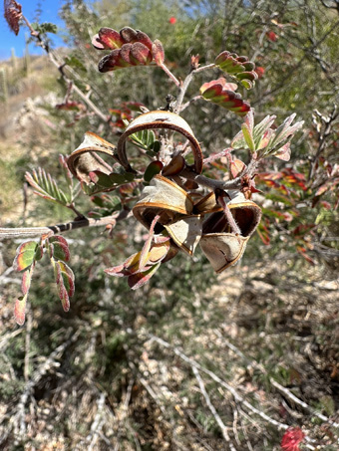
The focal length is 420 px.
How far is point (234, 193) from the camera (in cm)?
9.7
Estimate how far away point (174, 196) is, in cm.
9.1
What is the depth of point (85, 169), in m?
0.12
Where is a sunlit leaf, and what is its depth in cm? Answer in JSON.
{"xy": [25, 255], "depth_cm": 11.1}
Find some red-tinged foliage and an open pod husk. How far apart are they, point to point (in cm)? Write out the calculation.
Red-tinged foliage: pixel (127, 49), depth ≈ 10.4 cm
Open pod husk: pixel (160, 123), depth ≈ 8.8 cm
Difference in the image plane ≈ 2.4 cm
Depth difference = 10.4 − 8.8 = 1.6 cm
Distance = √(difference in the image plane² + depth difference²) = √(2.4² + 1.6²) = 2.9 cm
